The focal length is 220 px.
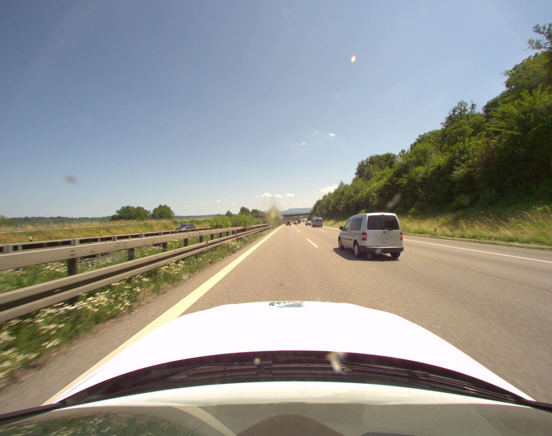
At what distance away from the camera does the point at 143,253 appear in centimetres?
667

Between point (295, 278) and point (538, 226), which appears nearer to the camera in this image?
point (295, 278)

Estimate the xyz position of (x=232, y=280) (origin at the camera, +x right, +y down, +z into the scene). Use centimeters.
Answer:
(-111, 157, 557)

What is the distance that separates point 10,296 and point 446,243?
17.8m

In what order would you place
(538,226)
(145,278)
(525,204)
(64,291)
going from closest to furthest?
(64,291), (145,278), (538,226), (525,204)

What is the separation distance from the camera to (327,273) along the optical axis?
6213 millimetres

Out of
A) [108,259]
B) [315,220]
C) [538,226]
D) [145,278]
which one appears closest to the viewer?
[145,278]

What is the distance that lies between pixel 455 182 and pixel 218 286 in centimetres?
3236

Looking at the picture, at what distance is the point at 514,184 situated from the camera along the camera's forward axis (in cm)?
1928

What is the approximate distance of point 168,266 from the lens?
5.56 m

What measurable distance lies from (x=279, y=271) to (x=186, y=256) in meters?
2.92

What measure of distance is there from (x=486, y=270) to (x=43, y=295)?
384 inches

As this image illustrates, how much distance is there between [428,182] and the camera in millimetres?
31985

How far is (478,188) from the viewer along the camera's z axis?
23669mm

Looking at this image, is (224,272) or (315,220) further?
(315,220)

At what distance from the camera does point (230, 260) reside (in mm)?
8238

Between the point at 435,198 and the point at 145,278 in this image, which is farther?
the point at 435,198

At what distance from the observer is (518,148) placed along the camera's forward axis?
17896mm

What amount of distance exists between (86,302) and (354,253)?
9248mm

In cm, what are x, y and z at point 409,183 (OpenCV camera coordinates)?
(2245, -572, 3541)

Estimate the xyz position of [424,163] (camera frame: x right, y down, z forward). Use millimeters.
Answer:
(24107, -8663, 34174)

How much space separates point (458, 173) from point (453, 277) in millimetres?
25912

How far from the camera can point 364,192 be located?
60.1 m
